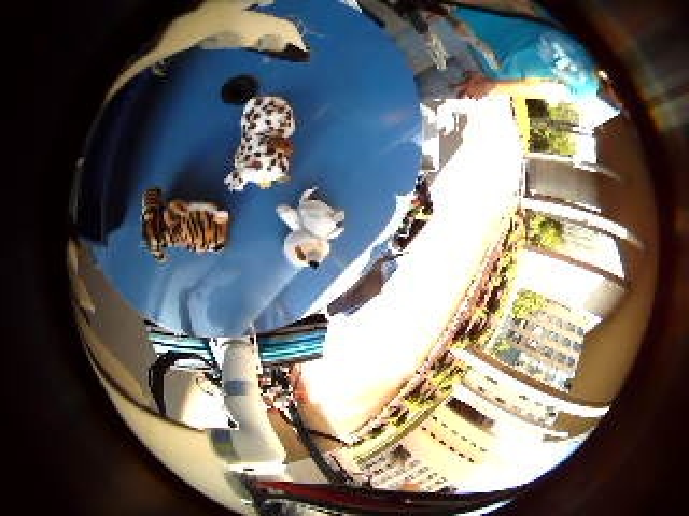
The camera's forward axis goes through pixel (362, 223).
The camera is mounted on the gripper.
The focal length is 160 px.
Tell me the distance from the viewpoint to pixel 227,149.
0.22 m

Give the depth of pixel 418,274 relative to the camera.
2.35 m

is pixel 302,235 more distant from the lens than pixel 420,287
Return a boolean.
false

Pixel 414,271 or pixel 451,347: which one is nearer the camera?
pixel 414,271

